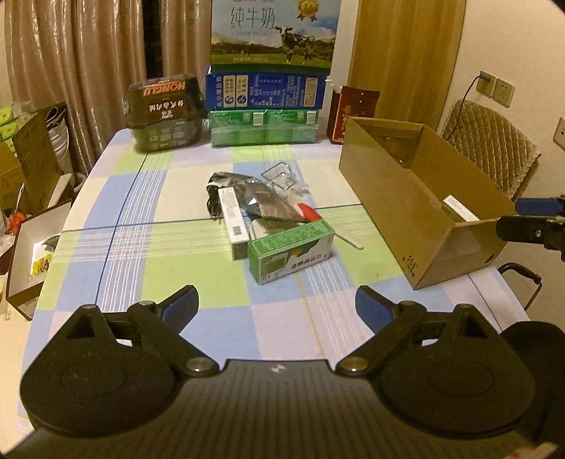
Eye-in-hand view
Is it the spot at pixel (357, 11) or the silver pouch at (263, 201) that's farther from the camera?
It would be the spot at pixel (357, 11).

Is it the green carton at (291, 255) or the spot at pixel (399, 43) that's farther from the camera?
It would be the spot at pixel (399, 43).

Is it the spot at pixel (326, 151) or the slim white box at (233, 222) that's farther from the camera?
It would be the spot at pixel (326, 151).

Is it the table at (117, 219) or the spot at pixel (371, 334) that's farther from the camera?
It would be the table at (117, 219).

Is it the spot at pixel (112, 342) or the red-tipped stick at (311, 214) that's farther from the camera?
It would be the red-tipped stick at (311, 214).

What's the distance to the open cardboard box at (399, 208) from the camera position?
Approximately 0.361 m.

